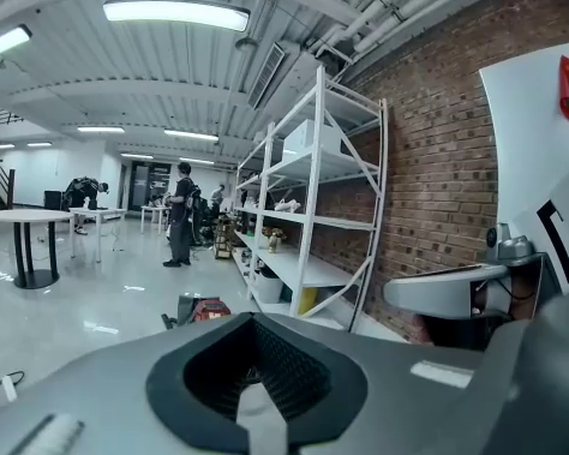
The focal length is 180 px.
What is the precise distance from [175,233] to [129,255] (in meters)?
1.046

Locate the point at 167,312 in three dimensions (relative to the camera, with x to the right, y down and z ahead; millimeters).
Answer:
(-1016, 778, 1317)

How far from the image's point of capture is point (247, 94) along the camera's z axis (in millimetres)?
2515

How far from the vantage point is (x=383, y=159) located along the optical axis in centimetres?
122.0

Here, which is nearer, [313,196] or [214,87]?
[313,196]

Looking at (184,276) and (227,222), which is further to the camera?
(227,222)

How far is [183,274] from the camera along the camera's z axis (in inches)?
86.61

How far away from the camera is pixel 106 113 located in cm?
240.7

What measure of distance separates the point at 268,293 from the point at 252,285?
35.7cm

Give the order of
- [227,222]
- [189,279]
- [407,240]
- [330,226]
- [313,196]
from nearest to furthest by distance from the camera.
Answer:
[313,196] → [407,240] → [330,226] → [189,279] → [227,222]

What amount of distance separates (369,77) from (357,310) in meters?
2.029

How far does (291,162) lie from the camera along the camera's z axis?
1.314 m

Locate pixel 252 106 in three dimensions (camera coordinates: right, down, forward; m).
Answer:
(-0.432, -1.869, 2.445)

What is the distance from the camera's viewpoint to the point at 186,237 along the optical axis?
2.484 m

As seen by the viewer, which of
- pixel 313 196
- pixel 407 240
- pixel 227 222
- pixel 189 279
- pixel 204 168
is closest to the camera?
pixel 313 196

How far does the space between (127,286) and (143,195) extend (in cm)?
394.3

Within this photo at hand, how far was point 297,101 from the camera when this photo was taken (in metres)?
2.195

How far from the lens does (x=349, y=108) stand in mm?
1189

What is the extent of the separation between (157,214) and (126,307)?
449.9cm

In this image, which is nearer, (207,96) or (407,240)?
(407,240)

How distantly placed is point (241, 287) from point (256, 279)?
1.846 ft

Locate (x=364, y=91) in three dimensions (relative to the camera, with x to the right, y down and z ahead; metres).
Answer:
(0.792, -1.253, 1.441)

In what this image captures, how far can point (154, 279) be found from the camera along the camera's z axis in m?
1.831
